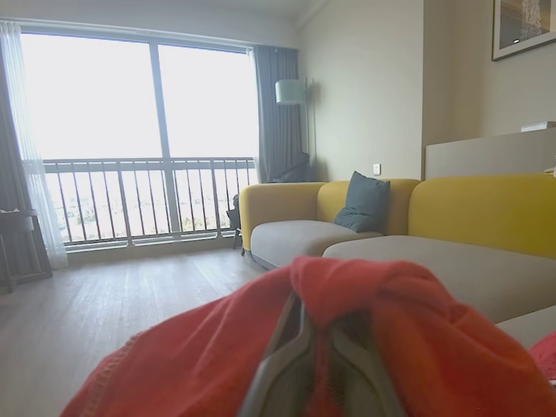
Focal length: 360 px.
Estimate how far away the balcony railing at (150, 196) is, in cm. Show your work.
Real size ≈ 76.8 cm
Endpoints: (150, 158), (151, 239)
Size in the image = √((151 − 150)² + (239 − 158)²) = 81 px
Distance from the camera = focal length × real size ÷ size in the image = 360 × 76.8 ÷ 81 = 341.3 cm
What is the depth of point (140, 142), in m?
3.314
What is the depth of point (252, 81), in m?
3.644
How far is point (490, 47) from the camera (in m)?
2.139
